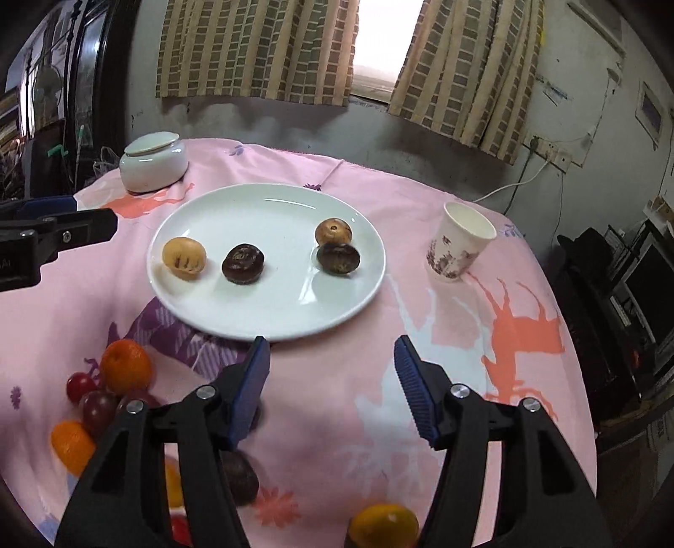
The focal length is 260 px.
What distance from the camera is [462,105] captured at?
1.906ft

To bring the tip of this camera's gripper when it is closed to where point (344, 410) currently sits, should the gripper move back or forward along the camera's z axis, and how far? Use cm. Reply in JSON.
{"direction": "forward", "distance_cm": 4.8}

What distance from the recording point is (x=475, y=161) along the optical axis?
2.649 feet

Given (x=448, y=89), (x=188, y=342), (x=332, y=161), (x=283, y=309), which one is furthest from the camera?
(x=448, y=89)

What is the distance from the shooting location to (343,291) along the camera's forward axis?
25.9cm

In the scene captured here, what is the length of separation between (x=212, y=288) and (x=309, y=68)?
82.0 centimetres

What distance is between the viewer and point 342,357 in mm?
211

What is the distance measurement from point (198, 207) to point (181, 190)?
0.112m

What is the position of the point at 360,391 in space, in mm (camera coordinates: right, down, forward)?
(21, 92, 191)

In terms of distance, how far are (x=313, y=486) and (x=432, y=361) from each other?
14.9 cm

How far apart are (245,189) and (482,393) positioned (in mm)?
374

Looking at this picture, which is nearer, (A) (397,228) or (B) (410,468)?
(B) (410,468)

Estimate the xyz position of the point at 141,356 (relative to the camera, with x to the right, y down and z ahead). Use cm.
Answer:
(-14.2, 6.0, 14.5)

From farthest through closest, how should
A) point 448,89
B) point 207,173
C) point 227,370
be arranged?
1. point 448,89
2. point 207,173
3. point 227,370

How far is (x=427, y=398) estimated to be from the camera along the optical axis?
0.077 m

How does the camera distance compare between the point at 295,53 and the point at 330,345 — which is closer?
the point at 330,345

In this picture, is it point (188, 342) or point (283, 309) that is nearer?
point (188, 342)

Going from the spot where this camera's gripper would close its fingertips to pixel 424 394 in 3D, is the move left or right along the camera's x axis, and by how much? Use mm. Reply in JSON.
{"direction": "right", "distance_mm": 31}

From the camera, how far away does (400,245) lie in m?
0.338

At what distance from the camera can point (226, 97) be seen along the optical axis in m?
0.847

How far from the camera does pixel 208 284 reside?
0.235 meters

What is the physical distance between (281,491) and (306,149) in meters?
1.060

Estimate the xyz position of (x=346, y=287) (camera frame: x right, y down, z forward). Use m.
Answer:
(0.013, 0.012, 0.264)

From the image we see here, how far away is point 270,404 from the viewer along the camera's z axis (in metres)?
0.172

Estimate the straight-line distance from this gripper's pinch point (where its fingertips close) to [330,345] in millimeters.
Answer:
93

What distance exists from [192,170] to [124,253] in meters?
0.236

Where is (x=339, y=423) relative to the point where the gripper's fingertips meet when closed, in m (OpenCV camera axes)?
(0.003, 0.073, 0.040)
